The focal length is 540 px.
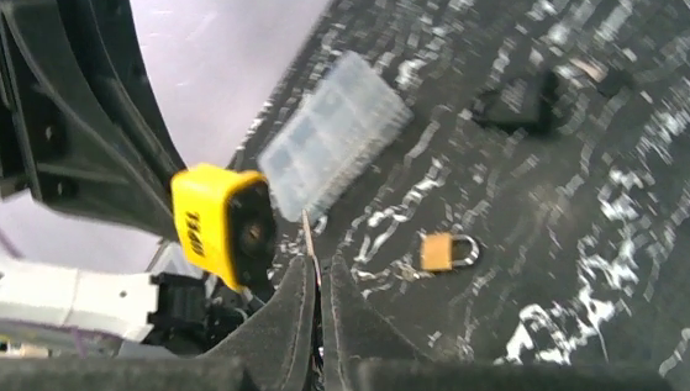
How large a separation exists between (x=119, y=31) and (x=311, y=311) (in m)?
0.202

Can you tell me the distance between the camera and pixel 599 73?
19.50 inches

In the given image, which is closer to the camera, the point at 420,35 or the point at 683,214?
the point at 683,214

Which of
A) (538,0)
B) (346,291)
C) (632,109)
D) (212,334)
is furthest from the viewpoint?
(212,334)

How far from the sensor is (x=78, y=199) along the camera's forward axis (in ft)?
0.853

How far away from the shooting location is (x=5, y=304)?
0.505 m

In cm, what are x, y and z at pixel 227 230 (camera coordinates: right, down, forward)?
(-4.7, 1.4, 21.5)

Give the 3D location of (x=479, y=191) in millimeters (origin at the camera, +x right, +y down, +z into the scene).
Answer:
(133, -4, 536)

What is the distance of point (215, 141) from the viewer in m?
0.903

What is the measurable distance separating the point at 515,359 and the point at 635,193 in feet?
0.547

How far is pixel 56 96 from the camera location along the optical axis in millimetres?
224

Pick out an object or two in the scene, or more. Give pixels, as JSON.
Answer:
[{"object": "thin key", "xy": [309, 236]}]

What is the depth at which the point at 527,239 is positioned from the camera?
0.483 metres

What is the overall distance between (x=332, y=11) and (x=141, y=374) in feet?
2.820

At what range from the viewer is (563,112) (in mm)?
506

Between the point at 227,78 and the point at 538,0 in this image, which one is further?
the point at 227,78

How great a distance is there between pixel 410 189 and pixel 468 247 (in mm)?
106

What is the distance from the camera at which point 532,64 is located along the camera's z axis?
54.9cm
